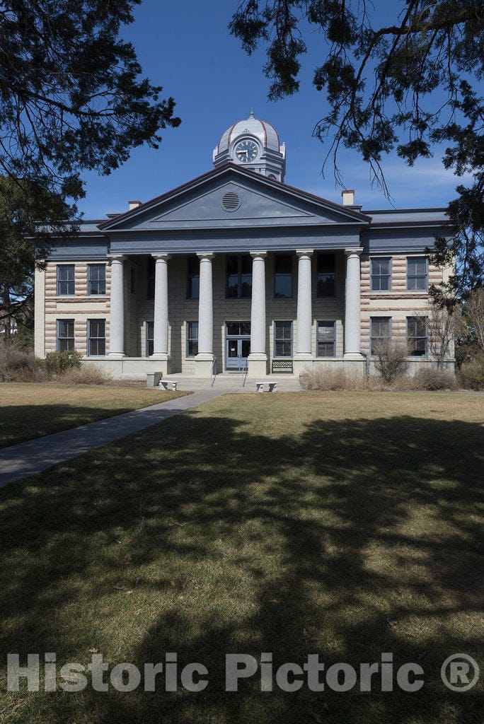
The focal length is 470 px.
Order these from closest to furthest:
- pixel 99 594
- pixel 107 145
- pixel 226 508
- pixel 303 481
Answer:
pixel 99 594 < pixel 226 508 < pixel 303 481 < pixel 107 145

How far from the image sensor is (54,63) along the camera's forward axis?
763 cm

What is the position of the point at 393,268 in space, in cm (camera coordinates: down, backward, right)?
(-606, -3041, 981)

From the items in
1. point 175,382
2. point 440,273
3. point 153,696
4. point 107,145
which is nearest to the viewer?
point 153,696

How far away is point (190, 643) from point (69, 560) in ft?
5.00

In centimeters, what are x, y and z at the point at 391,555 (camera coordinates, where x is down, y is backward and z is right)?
(165, -402, 128)

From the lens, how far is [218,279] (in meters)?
33.1

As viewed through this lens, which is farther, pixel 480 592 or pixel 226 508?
pixel 226 508

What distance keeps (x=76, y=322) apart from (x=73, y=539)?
103ft

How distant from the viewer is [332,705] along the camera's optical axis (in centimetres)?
240

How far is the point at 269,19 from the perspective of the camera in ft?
24.2

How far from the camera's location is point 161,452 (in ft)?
25.8

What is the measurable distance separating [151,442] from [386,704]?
6729mm

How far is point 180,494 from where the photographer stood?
5566 mm

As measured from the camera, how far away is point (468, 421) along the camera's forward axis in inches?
478

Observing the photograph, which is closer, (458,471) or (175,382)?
(458,471)

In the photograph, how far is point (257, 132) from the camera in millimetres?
47000

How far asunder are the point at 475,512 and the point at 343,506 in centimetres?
141

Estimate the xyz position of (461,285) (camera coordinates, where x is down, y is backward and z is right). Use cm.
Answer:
(-142, -877, 410)

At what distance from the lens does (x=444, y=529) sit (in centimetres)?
463

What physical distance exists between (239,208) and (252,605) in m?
29.3

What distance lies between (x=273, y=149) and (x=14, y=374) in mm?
34398

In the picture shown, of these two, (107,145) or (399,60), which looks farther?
(107,145)
